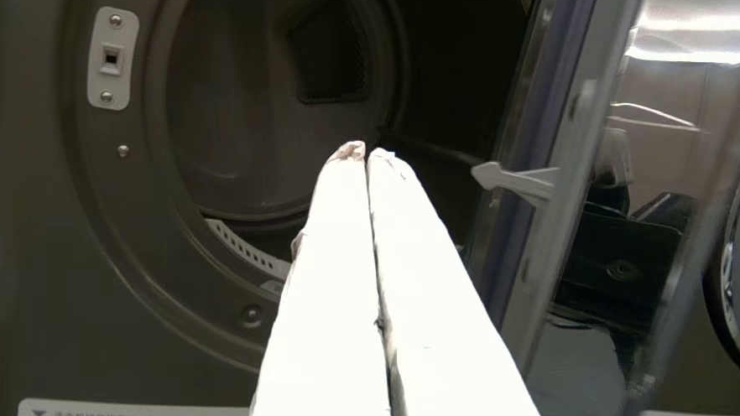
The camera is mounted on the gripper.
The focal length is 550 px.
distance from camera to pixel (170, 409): 504mm
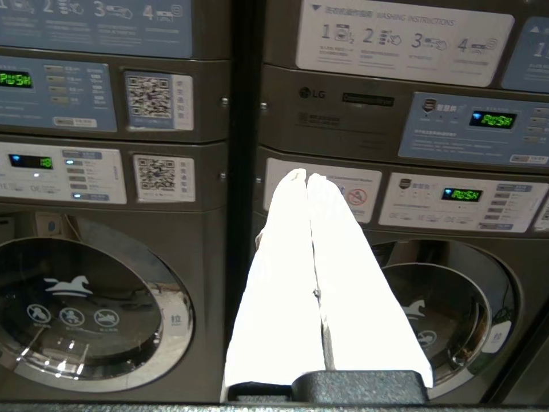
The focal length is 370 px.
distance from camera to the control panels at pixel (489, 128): 587mm
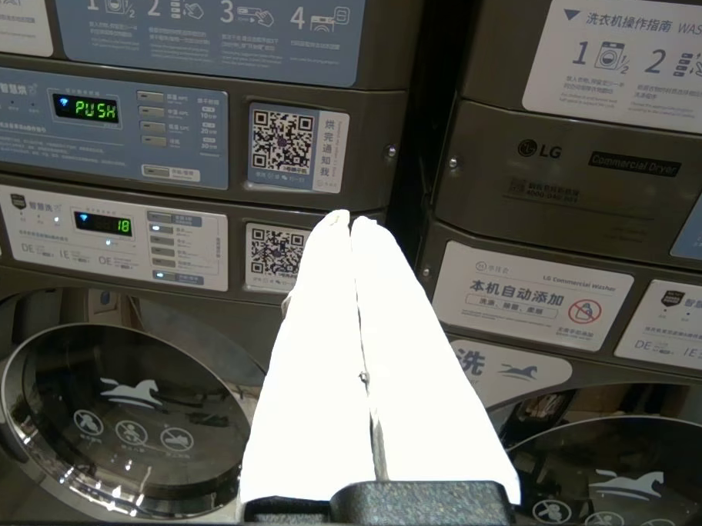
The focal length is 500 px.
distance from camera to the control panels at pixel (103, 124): 502mm
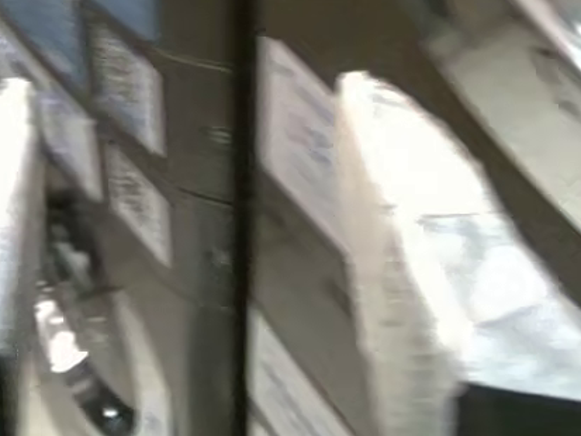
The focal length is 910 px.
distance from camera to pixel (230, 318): 785mm
